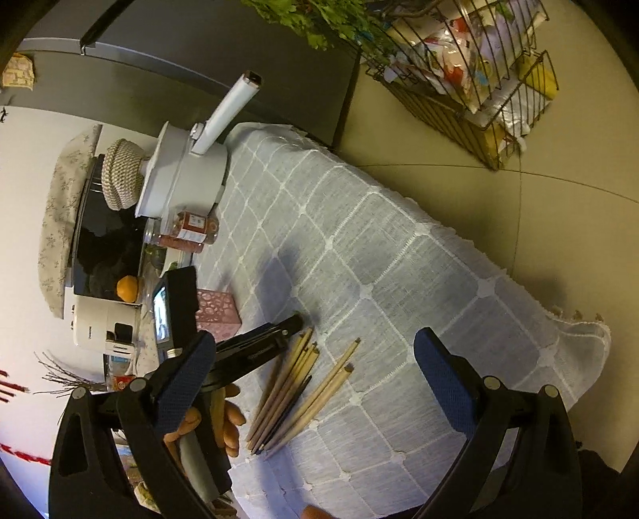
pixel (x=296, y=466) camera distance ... 23.5 cm
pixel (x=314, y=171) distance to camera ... 29.9 cm
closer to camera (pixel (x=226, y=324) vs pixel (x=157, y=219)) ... Pixel (x=226, y=324)
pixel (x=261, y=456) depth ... 28.8 cm
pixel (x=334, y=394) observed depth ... 21.9 cm
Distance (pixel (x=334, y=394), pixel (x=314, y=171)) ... 26.0 cm
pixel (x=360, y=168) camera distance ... 65.9 cm
